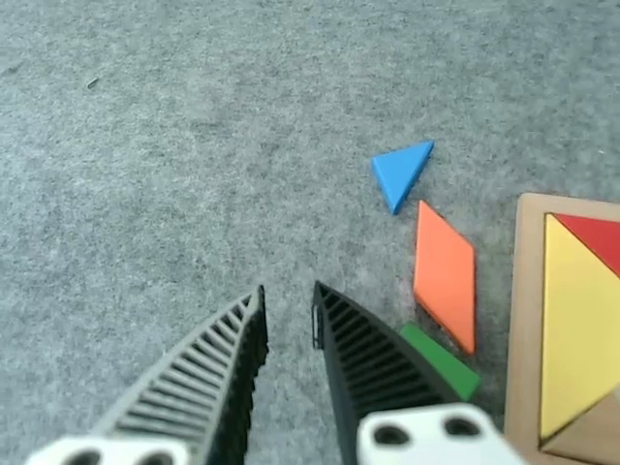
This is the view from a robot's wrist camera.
Say the depth of the surface at (383,53). [centimeters] Leave out the unit. 28
I need to know: is the surface at (359,252) nearer the camera than the surface at (280,147) is? True or false? true
What's the z-distance of the surface at (604,272) from the camera, in centimeters? Leave out the unit. 19
the surface at (585,318) vs the surface at (513,127), which is further away surface at (513,127)
From the camera, how far is the surface at (129,140), in centimeters? Leave out the unit. 26
Measure the surface at (604,272) to the surface at (359,252), straight line. [centimeters] Leave out the unit. 10
